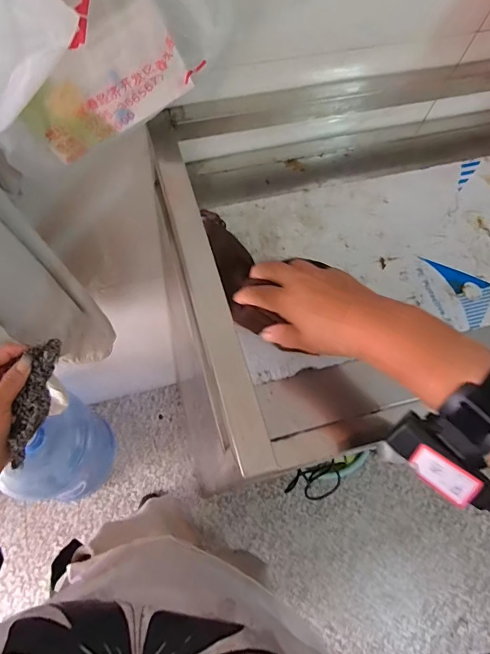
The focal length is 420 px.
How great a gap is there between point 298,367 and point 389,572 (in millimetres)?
1098

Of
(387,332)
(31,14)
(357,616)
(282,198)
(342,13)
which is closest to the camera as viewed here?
(31,14)

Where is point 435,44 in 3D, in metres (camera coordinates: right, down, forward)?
(0.207, -0.308, 0.439)

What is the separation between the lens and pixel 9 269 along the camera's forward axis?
42.1cm

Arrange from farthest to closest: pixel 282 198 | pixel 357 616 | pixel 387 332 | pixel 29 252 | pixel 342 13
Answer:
1. pixel 357 616
2. pixel 282 198
3. pixel 29 252
4. pixel 342 13
5. pixel 387 332

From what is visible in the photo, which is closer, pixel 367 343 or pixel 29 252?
pixel 367 343

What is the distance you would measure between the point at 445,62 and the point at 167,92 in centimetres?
33.4

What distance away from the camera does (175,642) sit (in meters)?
0.282

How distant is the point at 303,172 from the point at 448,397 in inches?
12.67

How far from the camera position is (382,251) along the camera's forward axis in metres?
0.472

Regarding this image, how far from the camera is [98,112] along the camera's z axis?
0.339m

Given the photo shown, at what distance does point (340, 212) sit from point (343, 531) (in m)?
1.080

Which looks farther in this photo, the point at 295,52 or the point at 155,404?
the point at 155,404

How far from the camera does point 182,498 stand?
1285mm

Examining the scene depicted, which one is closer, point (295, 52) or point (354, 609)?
point (295, 52)

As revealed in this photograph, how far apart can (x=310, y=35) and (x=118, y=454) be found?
1214 mm

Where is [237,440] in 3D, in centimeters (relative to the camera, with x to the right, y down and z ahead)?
(-0.6, 7.6, 29.9)

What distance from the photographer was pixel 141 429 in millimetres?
1317

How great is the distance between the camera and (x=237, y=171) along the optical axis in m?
0.490

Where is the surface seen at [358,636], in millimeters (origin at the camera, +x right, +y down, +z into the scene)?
(284, 781, 1202)

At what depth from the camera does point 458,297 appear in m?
0.457

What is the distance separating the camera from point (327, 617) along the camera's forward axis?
1212 millimetres

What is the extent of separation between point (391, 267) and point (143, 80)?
12.36 inches
